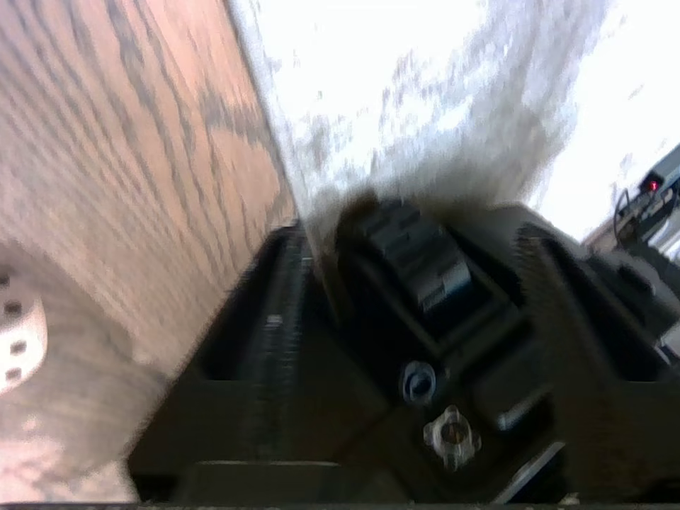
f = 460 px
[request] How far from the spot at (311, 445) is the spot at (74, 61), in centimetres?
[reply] It comes to 30.2 cm.
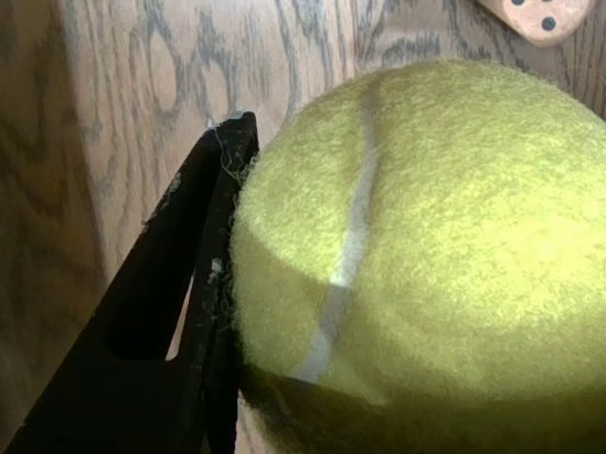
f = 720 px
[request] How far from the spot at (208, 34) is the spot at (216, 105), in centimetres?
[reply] It comes to 4.4 cm.
